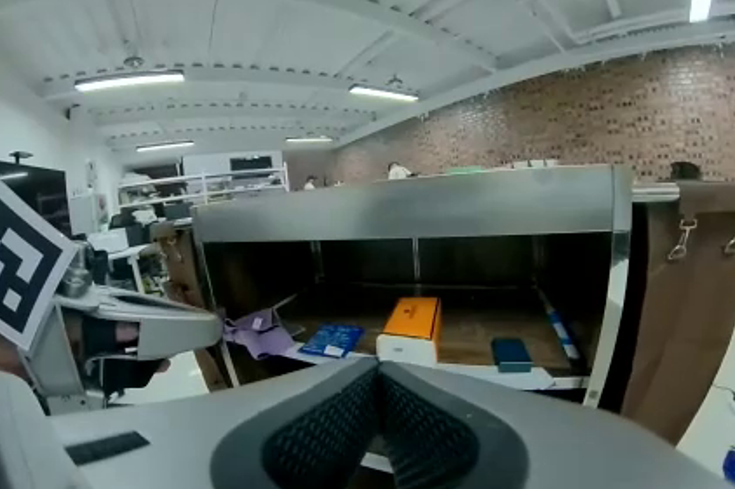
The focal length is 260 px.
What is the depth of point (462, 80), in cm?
369.8
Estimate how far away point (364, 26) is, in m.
2.384
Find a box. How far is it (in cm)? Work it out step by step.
Pixel: (411, 333)
Edges: (384, 331), (439, 331)
Apparent size = 439 - 384 = 55 px
Actual size ≈ 8.7 cm
Depth = focal length × actual size / apparent size = 260 × 8.7 / 55 = 41.1 cm
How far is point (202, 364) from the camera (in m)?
0.707
